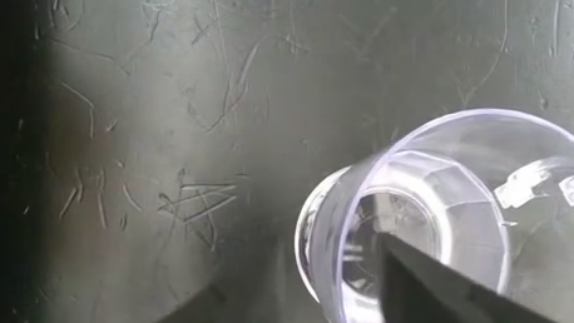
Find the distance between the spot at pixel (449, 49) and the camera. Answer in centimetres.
18 cm, roughly.
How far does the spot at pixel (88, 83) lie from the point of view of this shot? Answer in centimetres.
I'd estimate 16 cm.
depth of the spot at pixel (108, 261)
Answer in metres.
The camera is 0.16 m from the spot at pixel (108, 261).
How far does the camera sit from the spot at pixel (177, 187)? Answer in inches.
Approximately 6 in.
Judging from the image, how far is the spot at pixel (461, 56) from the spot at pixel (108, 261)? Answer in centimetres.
Straight line: 17 cm.
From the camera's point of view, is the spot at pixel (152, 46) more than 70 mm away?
Yep.
